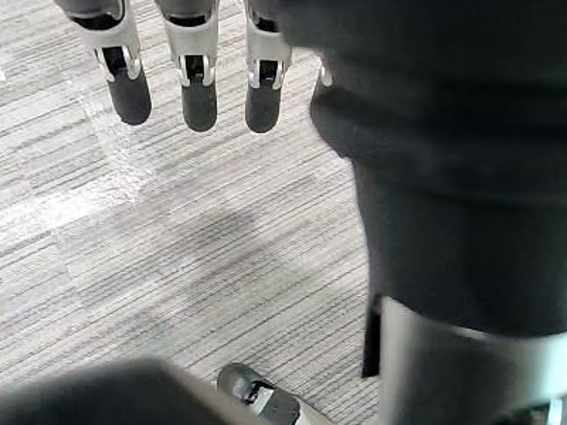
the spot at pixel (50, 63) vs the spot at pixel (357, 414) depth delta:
89 mm
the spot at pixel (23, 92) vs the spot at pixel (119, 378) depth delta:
541 mm
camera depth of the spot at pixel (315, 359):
581 mm
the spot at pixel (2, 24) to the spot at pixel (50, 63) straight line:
119 mm
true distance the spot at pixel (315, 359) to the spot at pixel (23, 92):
606 mm
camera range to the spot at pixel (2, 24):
666 mm
